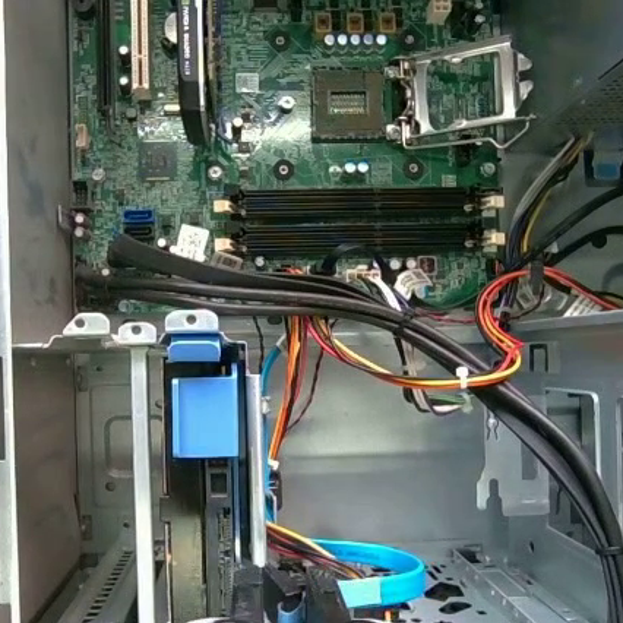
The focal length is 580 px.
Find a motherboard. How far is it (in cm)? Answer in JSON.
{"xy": [239, 142], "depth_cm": 32.7}
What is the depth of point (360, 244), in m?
0.318
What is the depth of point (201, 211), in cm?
32.6
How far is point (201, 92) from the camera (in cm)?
25.9
